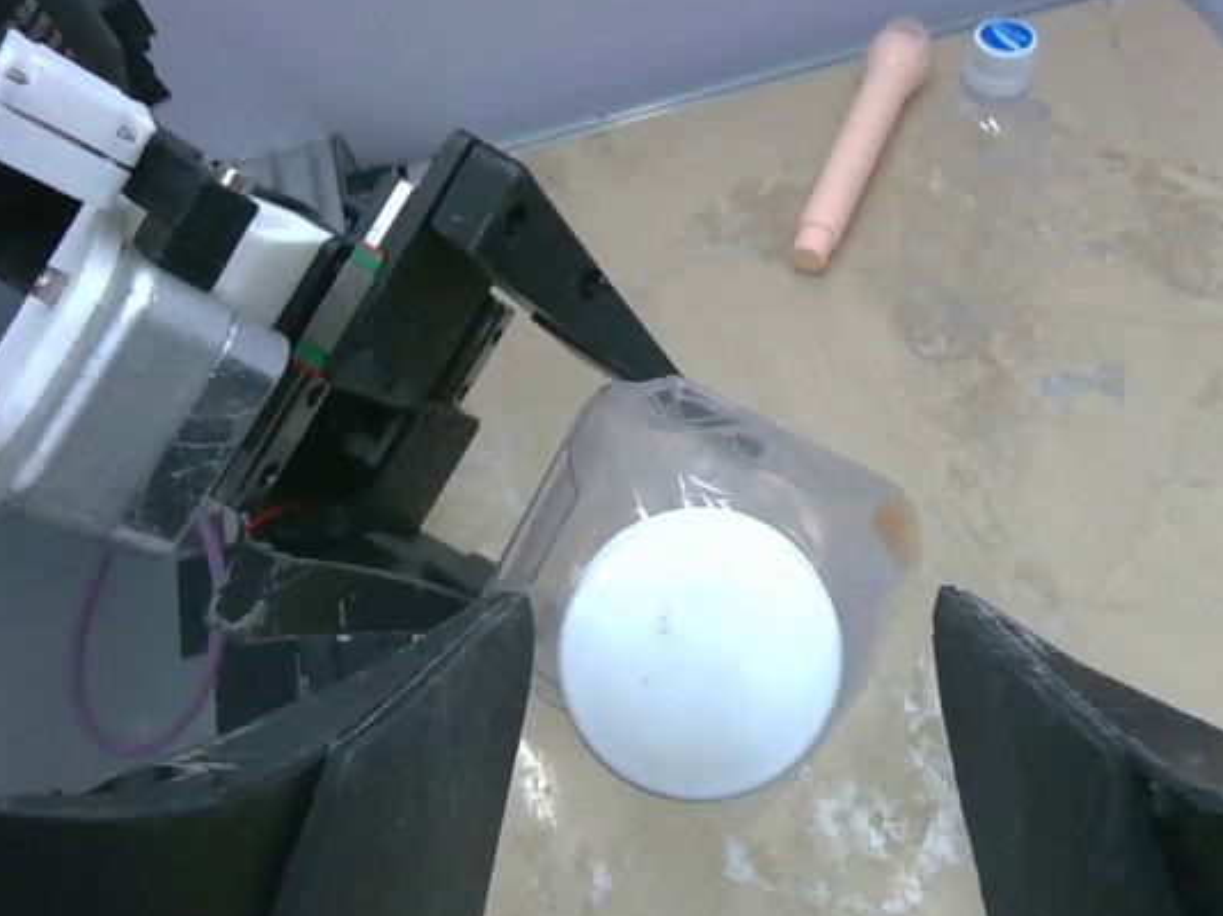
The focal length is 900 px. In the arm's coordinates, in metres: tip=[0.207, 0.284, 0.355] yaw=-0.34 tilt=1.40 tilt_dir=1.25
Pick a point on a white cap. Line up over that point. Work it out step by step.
White cap: at (697, 651)
Spot straight below the gripper: (731, 609)
Error right in the picture ≈ -0.003 m
Error up in the picture ≈ -0.017 m
Picture right, in the arm's axes = (cos(yaw), sin(yaw)) = (cos(-0.34), sin(-0.34)) = (0.943, -0.333)
Picture up, in the arm's axes = (-sin(yaw), cos(yaw)) = (0.333, 0.943)
Move = error right × picture right + error up × picture up = -0.003 × (0.943, -0.333) + (-0.017) × (0.333, 0.943) = (-0.008, -0.015) m
Target = tip + move = (0.207, 0.284) + (-0.008, -0.015) = (0.199, 0.269) m
Distance to move = √((-0.008)² + (-0.015)²) = 0.017 m
Already lined up (within 0.02 m)? 0.017 < 0.02, so yes
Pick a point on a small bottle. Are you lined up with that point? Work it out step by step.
Small bottle: at (997, 81)
Spot straight below the gripper: (731, 609)
Error right in the picture ≈ 0.112 m
Error up in the picture ≈ 0.323 m
Picture right, in the arm's axes = (cos(yaw), sin(yaw)) = (cos(-0.34), sin(-0.34)) = (0.943, -0.333)
Picture up, in the arm's axes = (-sin(yaw), cos(yaw)) = (0.333, 0.943)
Move = error right × picture right + error up × picture up = 0.112 × (0.943, -0.333) + 0.323 × (0.333, 0.943) = (0.213, 0.267) m
Target = tip + move = (0.207, 0.284) + (0.213, 0.267) = (0.420, 0.551) m
Distance to move = √(0.213² + 0.267²) = 0.342 m
Lined up (within 0.02 m)? 0.342 ≥ 0.02, so no
